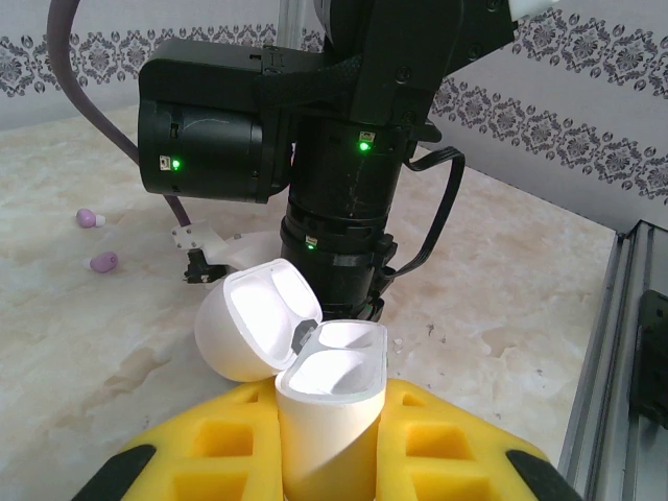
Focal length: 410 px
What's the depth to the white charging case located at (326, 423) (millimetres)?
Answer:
around 70 mm
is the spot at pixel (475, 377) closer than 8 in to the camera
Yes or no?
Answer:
no
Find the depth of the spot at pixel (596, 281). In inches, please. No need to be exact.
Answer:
around 19 in
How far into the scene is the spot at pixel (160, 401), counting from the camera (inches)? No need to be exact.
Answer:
around 11 in
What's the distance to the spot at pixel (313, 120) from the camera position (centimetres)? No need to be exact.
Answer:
around 19 cm
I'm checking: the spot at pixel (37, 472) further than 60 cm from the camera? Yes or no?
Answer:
no
